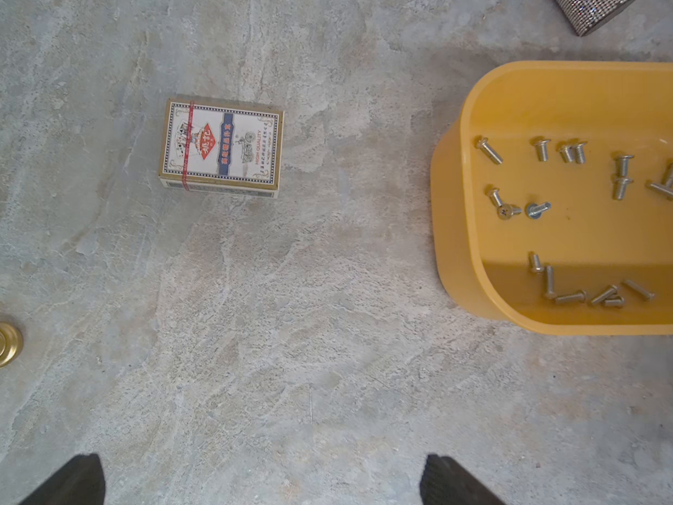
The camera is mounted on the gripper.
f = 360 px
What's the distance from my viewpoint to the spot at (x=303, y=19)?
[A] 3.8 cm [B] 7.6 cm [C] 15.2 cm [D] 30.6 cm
D
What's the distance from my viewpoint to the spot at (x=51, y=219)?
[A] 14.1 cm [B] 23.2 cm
B
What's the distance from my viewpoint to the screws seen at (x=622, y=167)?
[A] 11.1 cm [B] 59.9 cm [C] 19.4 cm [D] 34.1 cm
D
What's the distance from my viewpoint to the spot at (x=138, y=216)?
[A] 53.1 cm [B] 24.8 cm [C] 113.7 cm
B
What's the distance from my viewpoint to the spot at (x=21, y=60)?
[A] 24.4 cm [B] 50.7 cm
A
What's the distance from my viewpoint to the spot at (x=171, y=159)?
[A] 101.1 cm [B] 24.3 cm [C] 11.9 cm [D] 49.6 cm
B
